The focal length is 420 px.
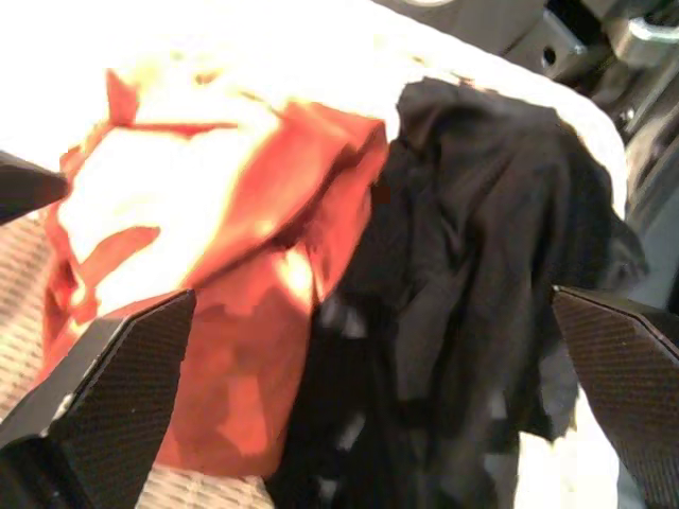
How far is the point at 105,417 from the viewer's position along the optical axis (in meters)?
0.066

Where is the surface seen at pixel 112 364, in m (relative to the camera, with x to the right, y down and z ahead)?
(-0.037, 0.019, 0.069)

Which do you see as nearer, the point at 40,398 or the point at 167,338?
the point at 40,398

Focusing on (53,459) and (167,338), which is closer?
(53,459)

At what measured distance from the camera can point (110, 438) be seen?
6.8 cm

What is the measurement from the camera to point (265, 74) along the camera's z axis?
0.820ft

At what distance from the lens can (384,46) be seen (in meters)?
0.221

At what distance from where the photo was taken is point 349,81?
0.792ft

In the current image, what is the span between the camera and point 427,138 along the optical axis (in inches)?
8.09

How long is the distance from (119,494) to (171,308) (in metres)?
0.037

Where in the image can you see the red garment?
(212, 255)

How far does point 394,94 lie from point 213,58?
11.3 centimetres

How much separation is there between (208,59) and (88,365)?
9.31 inches

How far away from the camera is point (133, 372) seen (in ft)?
0.248

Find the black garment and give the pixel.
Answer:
(477, 276)

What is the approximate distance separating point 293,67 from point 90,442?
0.754 feet

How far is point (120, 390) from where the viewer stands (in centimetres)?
7.1

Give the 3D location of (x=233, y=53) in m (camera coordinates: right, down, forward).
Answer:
(-0.062, -0.121, 0.249)

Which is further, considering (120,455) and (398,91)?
(398,91)
